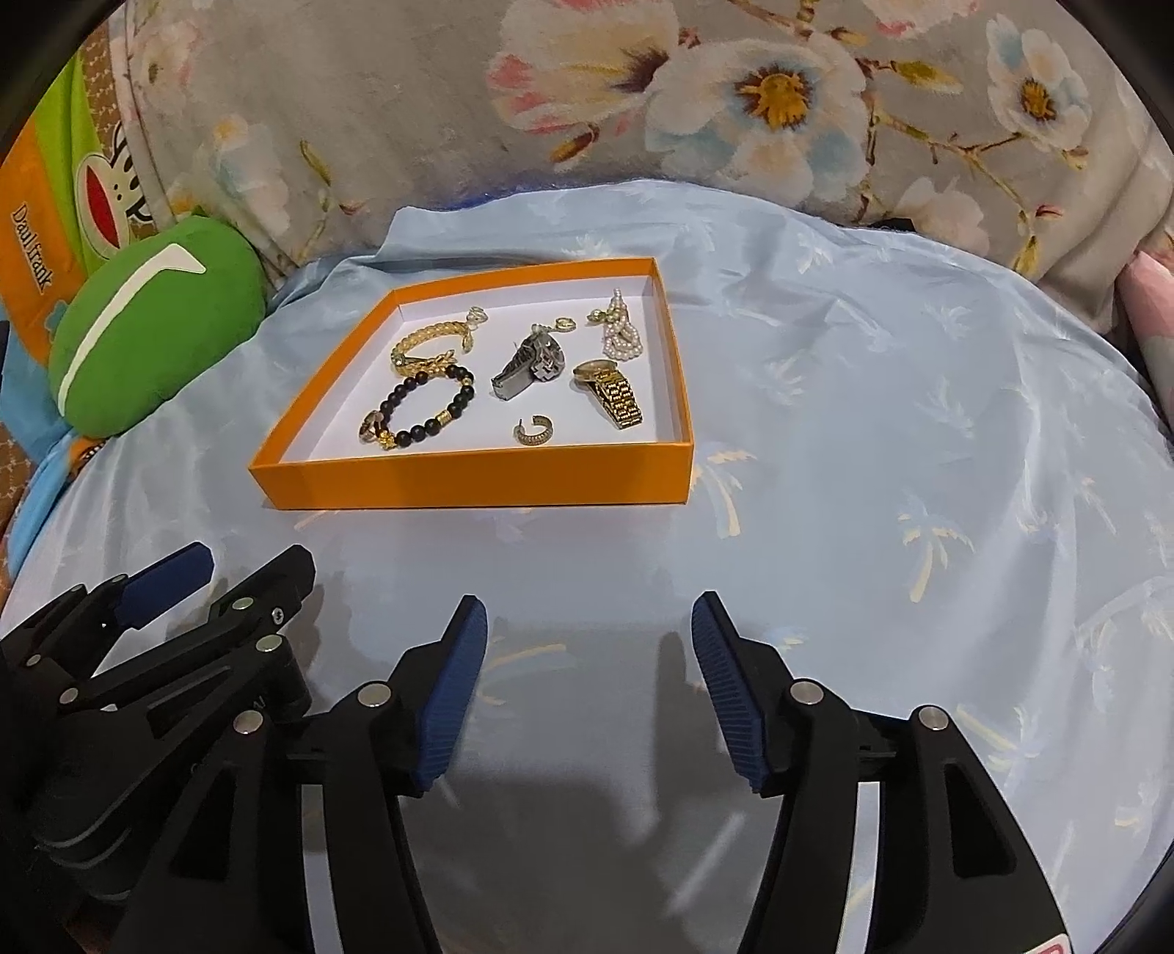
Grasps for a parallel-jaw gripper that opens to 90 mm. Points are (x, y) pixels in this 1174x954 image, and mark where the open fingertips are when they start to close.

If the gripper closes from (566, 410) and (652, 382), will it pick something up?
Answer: Yes

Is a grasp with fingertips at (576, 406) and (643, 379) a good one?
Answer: Yes

